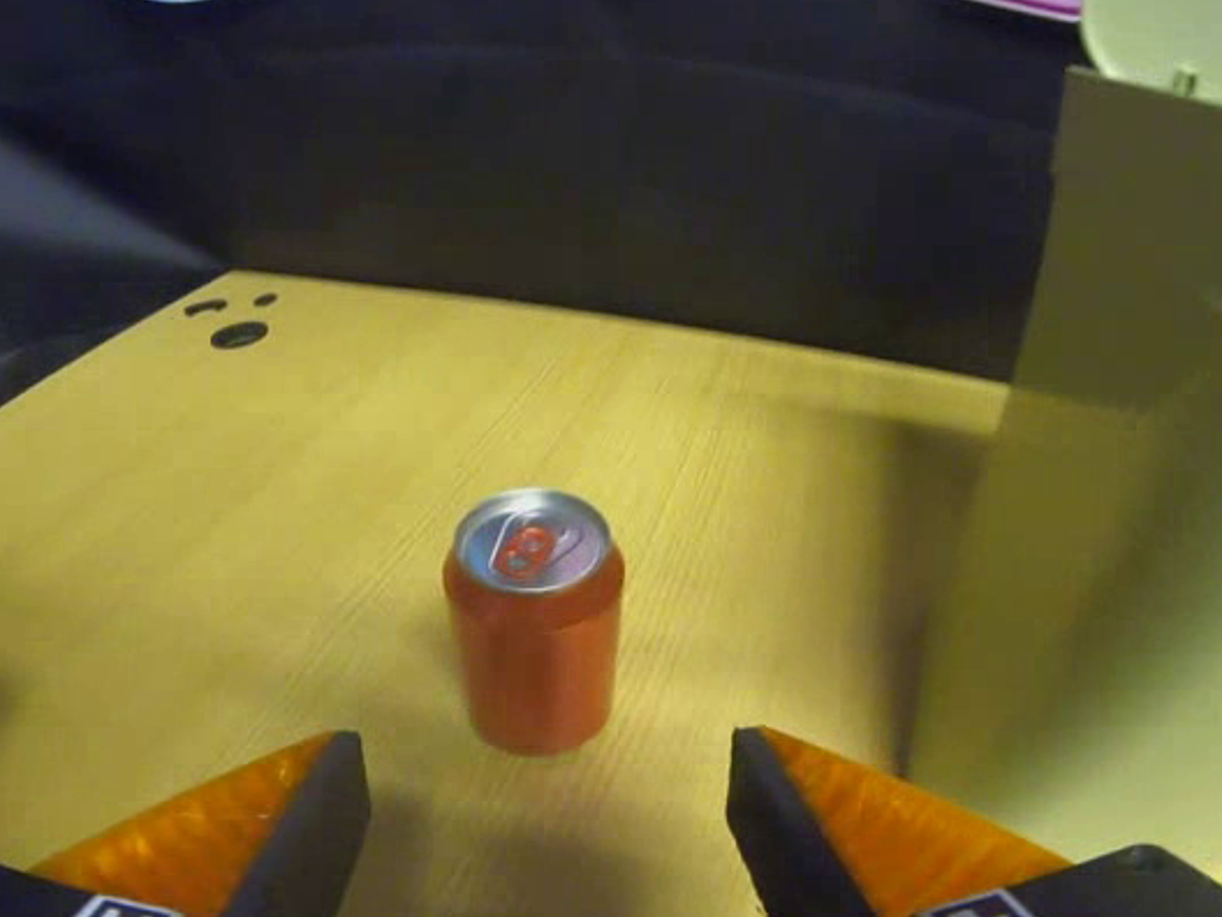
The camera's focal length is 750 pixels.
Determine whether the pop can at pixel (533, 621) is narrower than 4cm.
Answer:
No.
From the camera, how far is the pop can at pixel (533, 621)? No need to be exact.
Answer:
9in.
